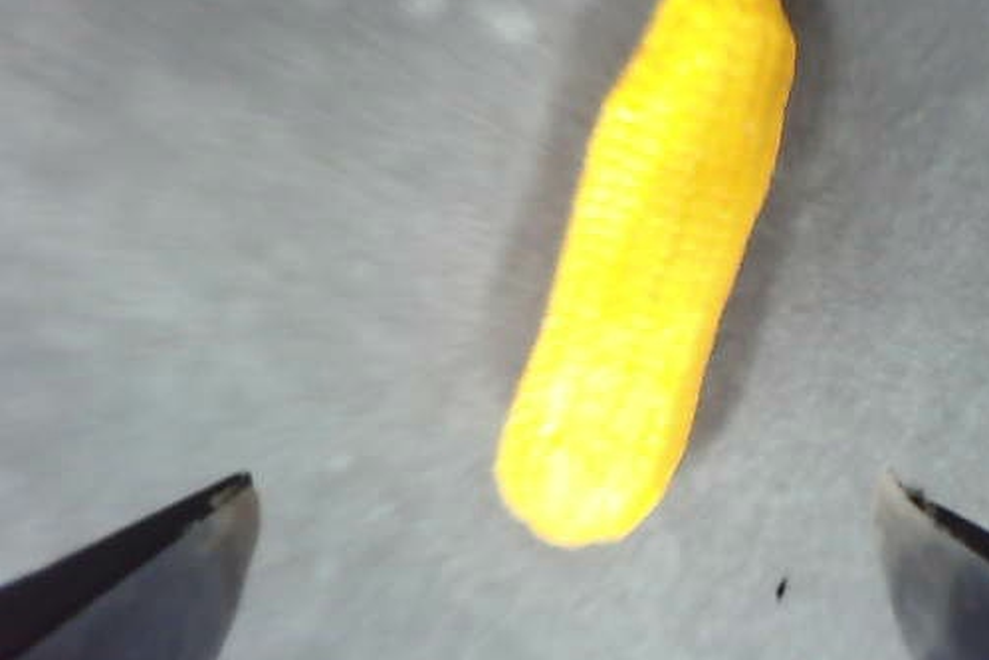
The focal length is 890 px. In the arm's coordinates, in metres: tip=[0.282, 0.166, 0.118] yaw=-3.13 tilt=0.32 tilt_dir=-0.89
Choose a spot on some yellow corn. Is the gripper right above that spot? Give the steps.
Yellow corn: at (684, 139)
Spot straight below the gripper: (655, 421)
Gap right in the image ≈ 0.004 m
Gap up in the image ≈ 0.061 m
Image right, in the arm's axes = (cos(yaw), sin(yaw)) = (cos(-3.13), sin(-3.13)) = (-1.000, -0.012)
Image up, in the arm's axes = (-sin(yaw), cos(yaw)) = (0.012, -1.000)
Move = gap right × image right + gap up × image up = 0.004 × (-1.000, -0.012) + 0.061 × (0.012, -1.000) = (-0.003, -0.061) m
New position = tip + move = (0.282, 0.166) + (-0.003, -0.061) = (0.279, 0.105) m
Distance to move = √((-0.003)² + (-0.061)²) = 0.061 m
Lined up (within 0.02 m)? 0.061 ≥ 0.02, so no
